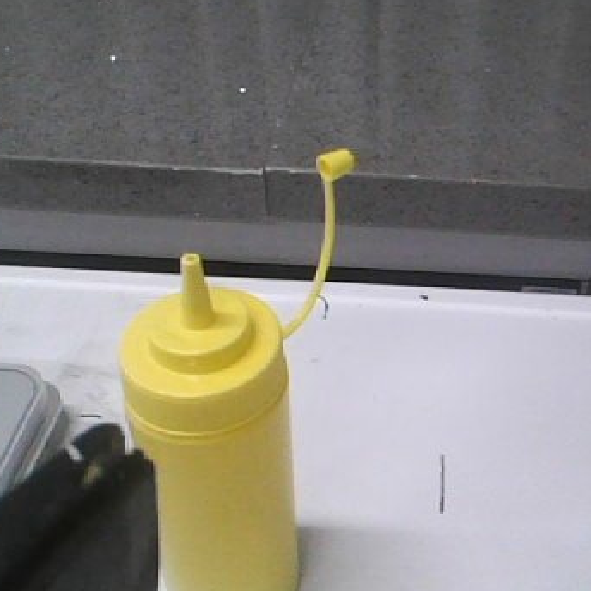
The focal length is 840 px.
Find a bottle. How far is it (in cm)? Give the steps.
Position in the image: (201, 353)
Edges: (122, 373), (287, 396)
Size in the image = √((287 − 122)² + (396 − 373)²) = 167 px
Real size ≈ 6.2 cm
Depth = focal length × real size / size in the image = 840 × 6.2 / 167 = 31.2 cm
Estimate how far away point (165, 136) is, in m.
0.57
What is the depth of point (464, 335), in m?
0.56
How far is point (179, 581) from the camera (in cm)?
36.7
